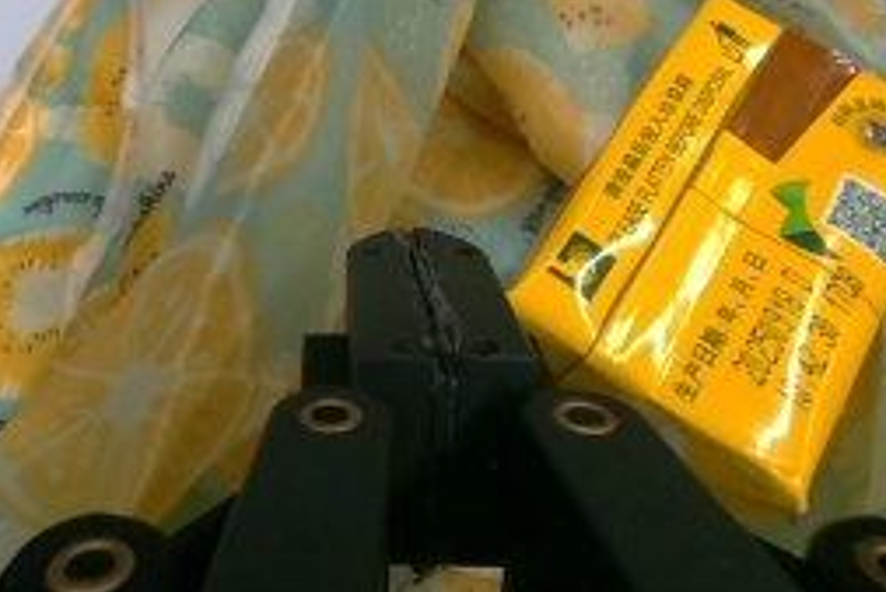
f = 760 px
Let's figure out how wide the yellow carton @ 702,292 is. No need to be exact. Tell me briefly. About 40 millimetres.
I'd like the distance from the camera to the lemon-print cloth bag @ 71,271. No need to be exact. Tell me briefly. Depth: 191 millimetres.
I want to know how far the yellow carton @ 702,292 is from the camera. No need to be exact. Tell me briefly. The depth is 96 millimetres.
